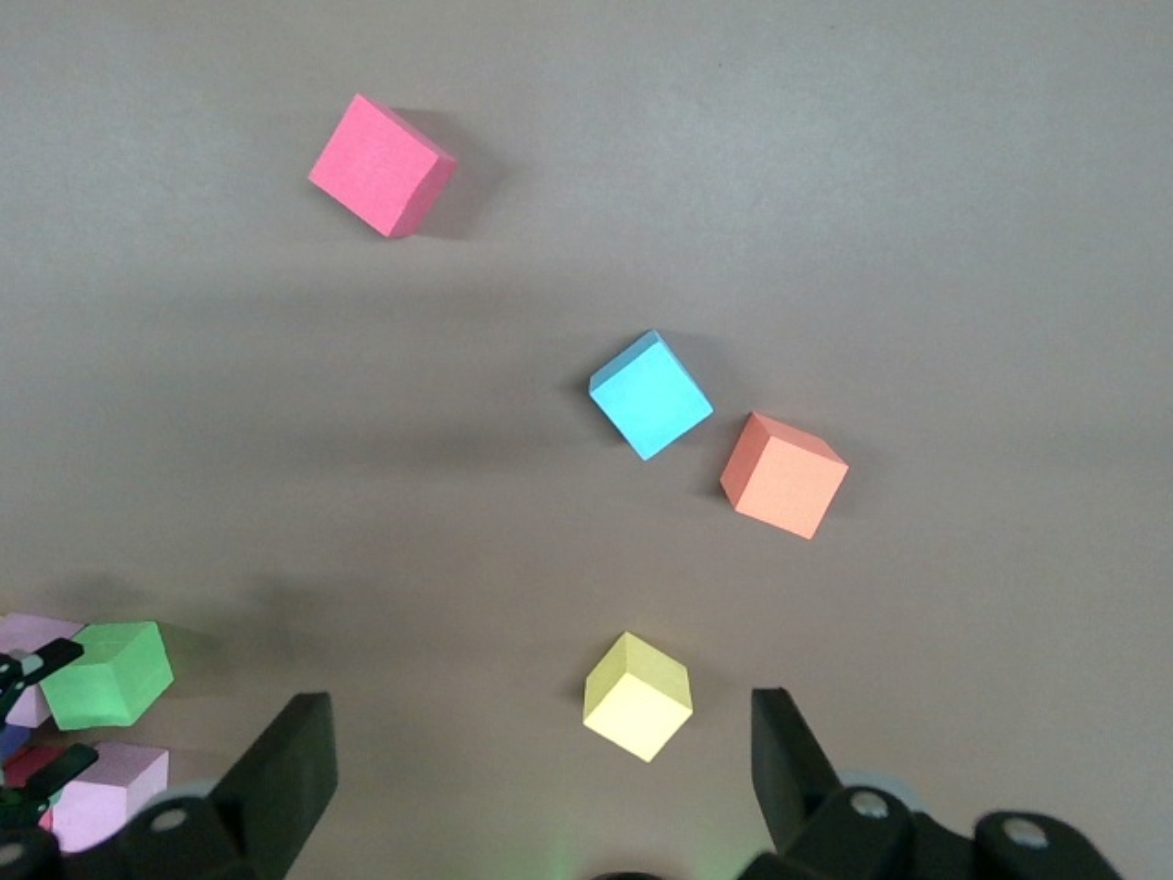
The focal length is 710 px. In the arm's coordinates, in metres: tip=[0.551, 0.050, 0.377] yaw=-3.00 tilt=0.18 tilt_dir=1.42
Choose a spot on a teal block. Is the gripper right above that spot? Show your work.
Teal block: pixel (646, 389)
Where the gripper would land: (595, 393)
Offset right in the picture ≈ 0.034 m
Offset up in the picture ≈ 0.002 m
Picture right, in the arm's axes = (cos(yaw), sin(yaw)) = (cos(-3.00), sin(-3.00)) = (-0.990, -0.141)
Picture up, in the arm's axes = (-sin(yaw), cos(yaw)) = (0.141, -0.990)
Move = offset right × picture right + offset up × picture up = 0.034 × (-0.990, -0.141) + 0.002 × (0.141, -0.990) = (-0.033, -0.007) m
Target = tip + move = (0.551, 0.050) + (-0.033, -0.007) = (0.518, 0.043) m
Length of the move = √((-0.033)² + (-0.007)²) = 0.034 m
Lined up (within 0.02 m)? 0.034 ≥ 0.02, so no
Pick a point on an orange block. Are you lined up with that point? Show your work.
Orange block: pixel (783, 475)
Where the gripper would land: (595, 393)
Offset right in the picture ≈ 0.127 m
Offset up in the picture ≈ -0.057 m
Picture right, in the arm's axes = (cos(yaw), sin(yaw)) = (cos(-3.00), sin(-3.00)) = (-0.990, -0.141)
Picture up, in the arm's axes = (-sin(yaw), cos(yaw)) = (0.141, -0.990)
Move = offset right × picture right + offset up × picture up = 0.127 × (-0.990, -0.141) + (-0.057) × (0.141, -0.990) = (-0.134, 0.039) m
Target = tip + move = (0.551, 0.050) + (-0.134, 0.039) = (0.417, 0.089) m
Length of the move = √((-0.134)² + 0.039²) = 0.140 m
Lined up (within 0.02 m)? 0.140 ≥ 0.02, so no
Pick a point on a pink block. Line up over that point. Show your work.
Pink block: pixel (376, 165)
Where the gripper would land: (595, 393)
Offset right in the picture ≈ -0.132 m
Offset up in the picture ≈ 0.143 m
Picture right, in the arm's axes = (cos(yaw), sin(yaw)) = (cos(-3.00), sin(-3.00)) = (-0.990, -0.141)
Picture up, in the arm's axes = (-sin(yaw), cos(yaw)) = (0.141, -0.990)
Move = offset right × picture right + offset up × picture up = -0.132 × (-0.990, -0.141) + 0.143 × (0.141, -0.990) = (0.151, -0.123) m
Target = tip + move = (0.551, 0.050) + (0.151, -0.123) = (0.702, -0.073) m
Length of the move = √(0.151² + (-0.123)²) = 0.195 m
Lined up before the move (within 0.02 m)? 0.195 ≥ 0.02, so no
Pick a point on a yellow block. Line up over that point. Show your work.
Yellow block: pixel (636, 704)
Where the gripper would land: (595, 393)
Offset right in the picture ≈ 0.030 m
Offset up in the picture ≈ -0.245 m
Picture right, in the arm's axes = (cos(yaw), sin(yaw)) = (cos(-3.00), sin(-3.00)) = (-0.990, -0.141)
Picture up, in the arm's axes = (-sin(yaw), cos(yaw)) = (0.141, -0.990)
Move = offset right × picture right + offset up × picture up = 0.030 × (-0.990, -0.141) + (-0.245) × (0.141, -0.990) = (-0.064, 0.238) m
Target = tip + move = (0.551, 0.050) + (-0.064, 0.238) = (0.487, 0.288) m
Length of the move = √((-0.064)² + 0.238²) = 0.246 m
Lined up before the move (within 0.02 m)? 0.246 ≥ 0.02, so no
